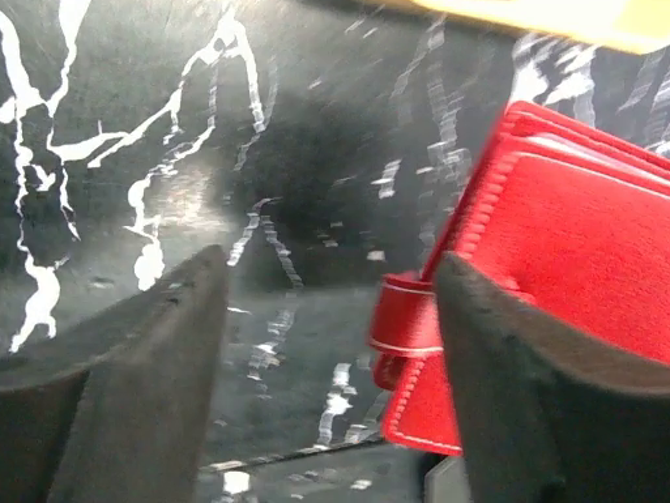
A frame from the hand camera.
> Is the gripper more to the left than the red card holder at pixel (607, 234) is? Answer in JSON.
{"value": true}
